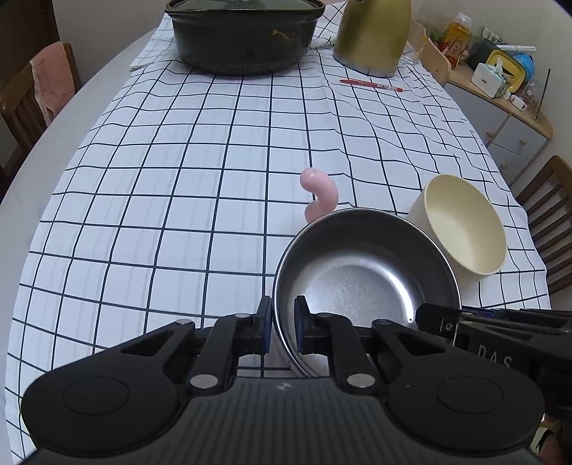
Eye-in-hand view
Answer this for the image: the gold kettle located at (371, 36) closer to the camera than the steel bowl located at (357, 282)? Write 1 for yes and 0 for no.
0
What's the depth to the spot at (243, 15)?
About 25.9 cm from the camera.
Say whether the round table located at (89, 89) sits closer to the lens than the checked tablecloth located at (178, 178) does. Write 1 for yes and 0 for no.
0
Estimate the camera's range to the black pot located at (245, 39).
It's 29.6 cm away.
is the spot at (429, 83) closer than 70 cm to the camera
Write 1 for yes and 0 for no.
1
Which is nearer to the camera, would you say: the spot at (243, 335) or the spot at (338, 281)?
The spot at (243, 335), I think.
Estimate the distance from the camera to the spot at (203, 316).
Approximately 19.4 cm.
